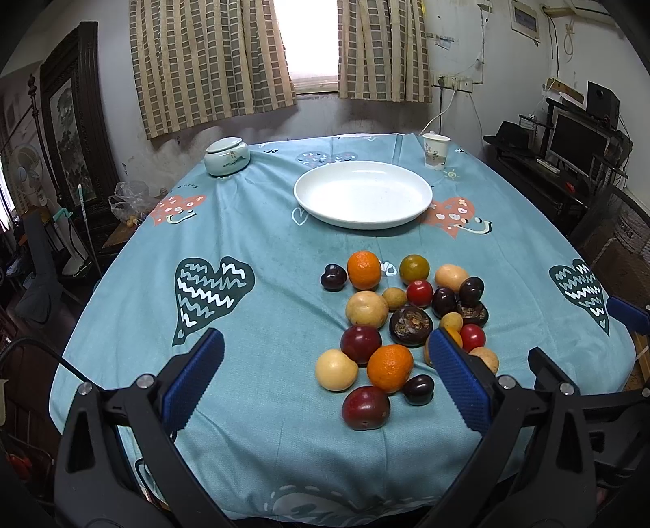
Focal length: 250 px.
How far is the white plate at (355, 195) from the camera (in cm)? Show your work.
True size ≈ 25.1 cm
Opposite edges: (293, 191), (432, 198)
Apparent size = √((432 − 293)² + (198 − 191)²) = 139 px
Distance from the camera = focal length × true size / apparent size = 250 × 25.1 / 139 = 45.1 cm
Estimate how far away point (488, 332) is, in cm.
23.4
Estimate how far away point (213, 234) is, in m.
0.414
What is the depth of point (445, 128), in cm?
114.9
